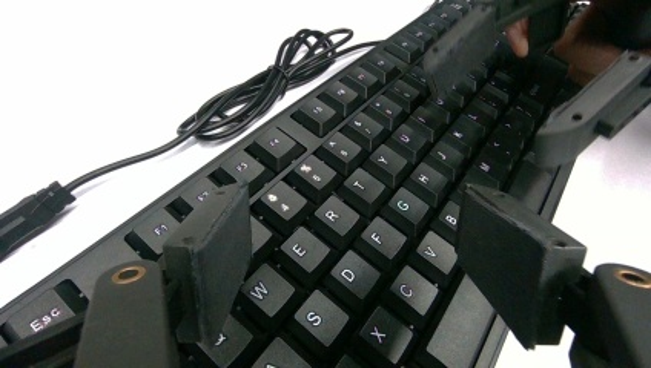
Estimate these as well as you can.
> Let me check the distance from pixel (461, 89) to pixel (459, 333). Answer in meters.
0.133m.
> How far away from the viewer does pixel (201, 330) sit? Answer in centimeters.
6.7cm.
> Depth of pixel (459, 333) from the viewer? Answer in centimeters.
11.2cm.
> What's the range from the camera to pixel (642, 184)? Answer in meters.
0.194m.
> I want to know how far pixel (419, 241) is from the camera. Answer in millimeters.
132mm.
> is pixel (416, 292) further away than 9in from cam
No.
